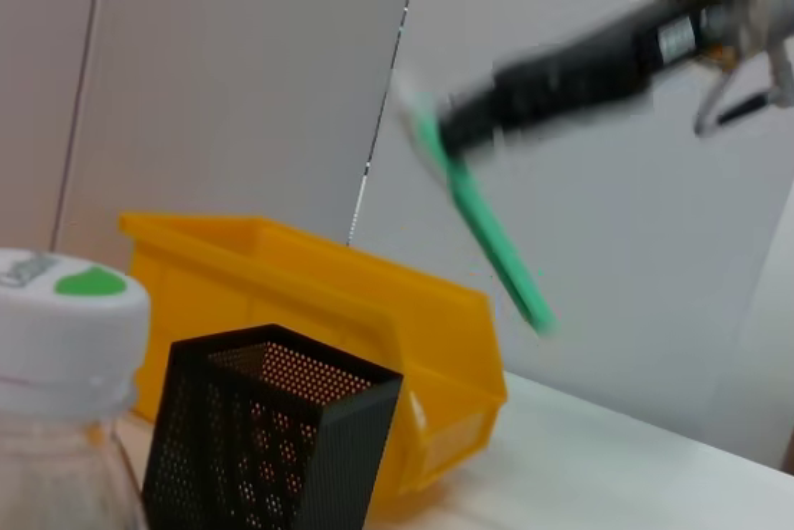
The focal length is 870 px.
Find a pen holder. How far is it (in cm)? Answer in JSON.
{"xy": [272, 422], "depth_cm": 33.0}
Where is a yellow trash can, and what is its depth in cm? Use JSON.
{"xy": [214, 273], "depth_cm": 49.2}
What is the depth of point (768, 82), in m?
0.792
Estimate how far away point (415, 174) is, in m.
0.927
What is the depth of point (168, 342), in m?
0.517
